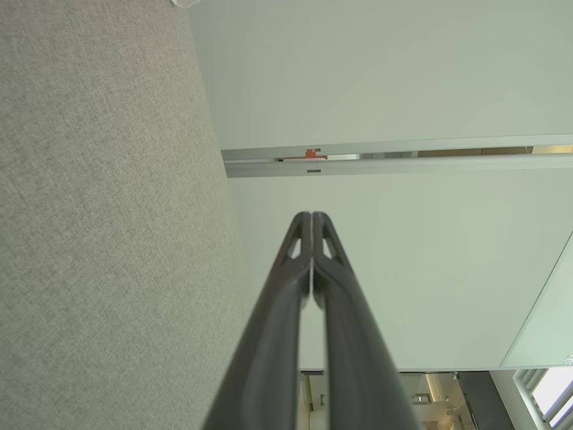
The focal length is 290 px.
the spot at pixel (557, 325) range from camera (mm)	994
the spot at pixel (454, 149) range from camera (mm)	675
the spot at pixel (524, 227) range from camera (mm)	768
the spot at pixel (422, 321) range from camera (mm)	1022
